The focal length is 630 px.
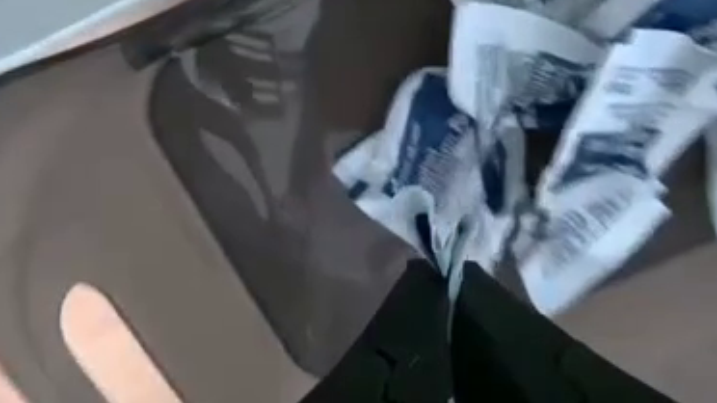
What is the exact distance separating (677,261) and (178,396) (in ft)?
0.535

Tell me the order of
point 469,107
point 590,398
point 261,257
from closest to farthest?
point 590,398 → point 469,107 → point 261,257

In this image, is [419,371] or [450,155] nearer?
[419,371]

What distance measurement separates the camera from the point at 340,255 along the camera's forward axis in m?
0.188

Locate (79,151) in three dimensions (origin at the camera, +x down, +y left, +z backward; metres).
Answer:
(-0.014, 0.076, -0.172)

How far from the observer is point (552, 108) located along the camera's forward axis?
154 mm

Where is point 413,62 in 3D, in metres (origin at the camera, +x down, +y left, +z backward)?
(-0.037, -0.015, -0.166)

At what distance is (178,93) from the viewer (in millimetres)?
168

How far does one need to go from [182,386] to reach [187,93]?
0.308 feet

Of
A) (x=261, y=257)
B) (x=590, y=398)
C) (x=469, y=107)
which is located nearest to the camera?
(x=590, y=398)

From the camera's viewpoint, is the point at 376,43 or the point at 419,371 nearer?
the point at 419,371

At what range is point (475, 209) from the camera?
15.2cm

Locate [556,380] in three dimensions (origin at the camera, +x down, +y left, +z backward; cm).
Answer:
(1.8, -2.0, -6.4)

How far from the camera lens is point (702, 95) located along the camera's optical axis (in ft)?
0.456

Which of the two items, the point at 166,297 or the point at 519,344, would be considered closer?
the point at 519,344

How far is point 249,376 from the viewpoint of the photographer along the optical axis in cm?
20.2

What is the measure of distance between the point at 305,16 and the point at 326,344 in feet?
0.331

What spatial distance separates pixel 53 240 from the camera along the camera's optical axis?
182 mm

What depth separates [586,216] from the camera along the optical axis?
0.531 feet

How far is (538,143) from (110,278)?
12.8cm

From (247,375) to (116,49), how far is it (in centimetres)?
10.6

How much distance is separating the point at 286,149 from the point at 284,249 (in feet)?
0.102

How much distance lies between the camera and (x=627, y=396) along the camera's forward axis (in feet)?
0.199
